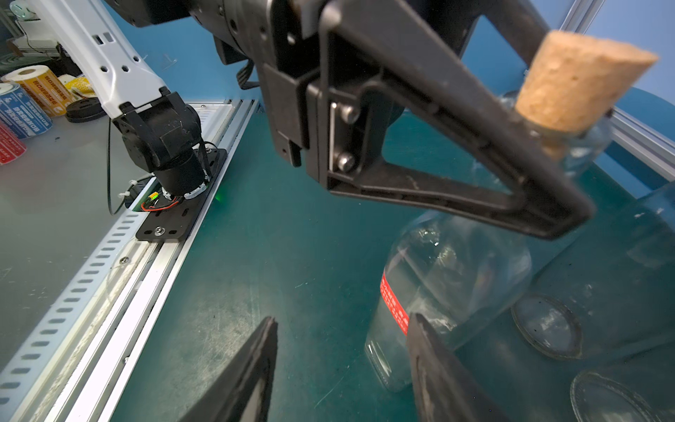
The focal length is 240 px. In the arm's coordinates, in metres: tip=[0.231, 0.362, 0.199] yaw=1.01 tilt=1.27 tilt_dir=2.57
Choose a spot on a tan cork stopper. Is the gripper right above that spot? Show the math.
Tan cork stopper: at (584, 71)
Going straight down, the gripper lands at: (330, 407)
Offset right in the image ≈ 0.057 m
Offset up in the image ≈ 0.030 m
Image right, in the arm's axes = (cos(yaw), sin(yaw)) = (cos(1.01), sin(1.01)) = (0.532, 0.847)
Image up, in the arm's axes = (-sin(yaw), cos(yaw)) = (-0.847, 0.532)
Move = offset right · image right + offset up · image up = 0.057 · (0.532, 0.847) + 0.030 · (-0.847, 0.532) = (0.005, 0.064) m
Target = tip + move = (0.231, 0.362) + (0.005, 0.064) = (0.236, 0.426) m
Length of the move = √(0.005² + 0.064²) = 0.064 m
Lined up (within 0.02 m)? 0.064 ≥ 0.02, so no
